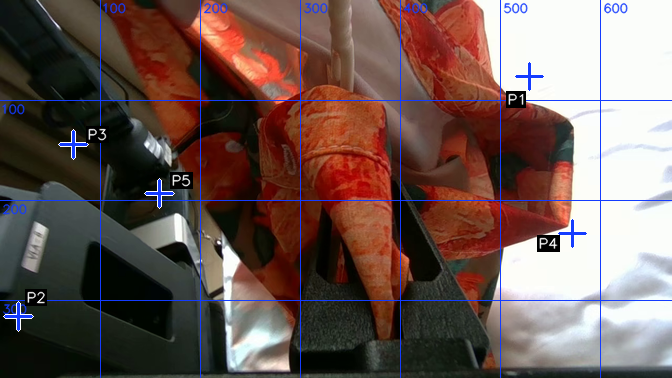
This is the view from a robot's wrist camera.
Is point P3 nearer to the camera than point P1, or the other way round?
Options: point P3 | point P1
point P1
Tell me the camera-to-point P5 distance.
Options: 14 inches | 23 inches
23 inches
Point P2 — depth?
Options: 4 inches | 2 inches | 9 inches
9 inches
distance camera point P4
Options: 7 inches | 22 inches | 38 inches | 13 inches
13 inches
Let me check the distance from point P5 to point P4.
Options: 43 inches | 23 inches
23 inches
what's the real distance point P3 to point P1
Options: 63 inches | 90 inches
63 inches
